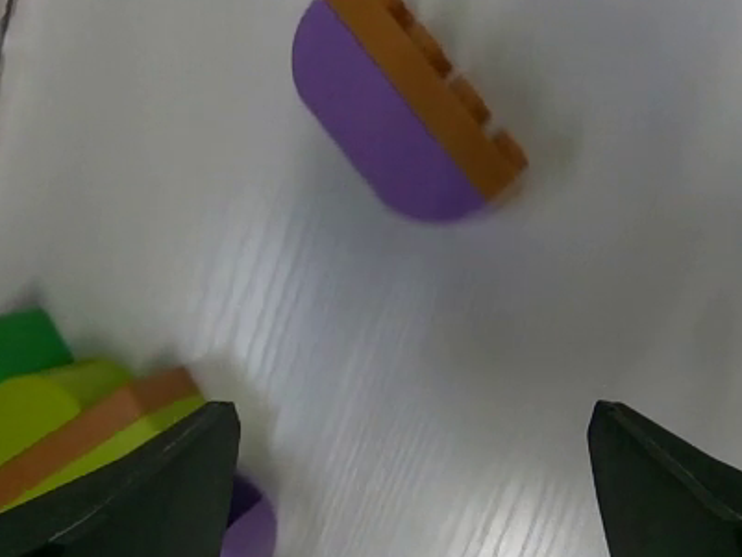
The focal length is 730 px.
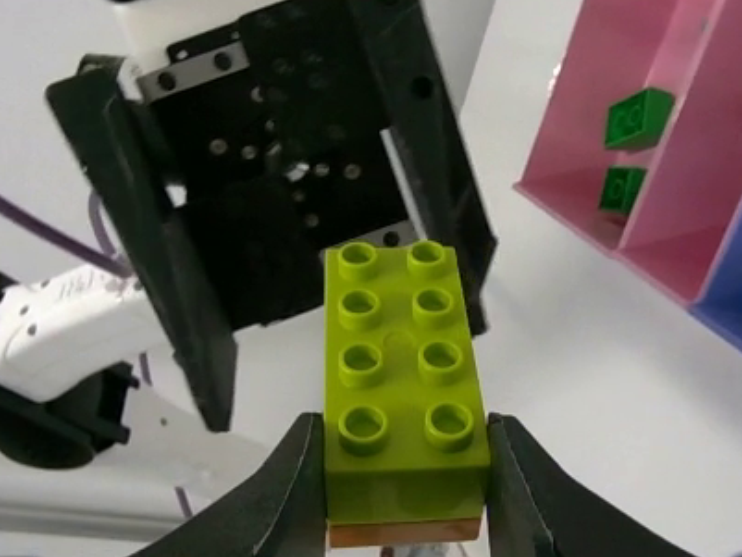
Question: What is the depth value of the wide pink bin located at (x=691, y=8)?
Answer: Relative to the camera, the wide pink bin located at (x=691, y=8) sits at a depth of 48.6 cm.

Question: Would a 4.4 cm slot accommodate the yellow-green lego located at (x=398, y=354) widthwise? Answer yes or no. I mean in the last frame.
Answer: yes

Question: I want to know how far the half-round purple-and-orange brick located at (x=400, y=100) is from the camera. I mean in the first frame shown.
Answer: The range from the camera to the half-round purple-and-orange brick located at (x=400, y=100) is 16.6 cm.

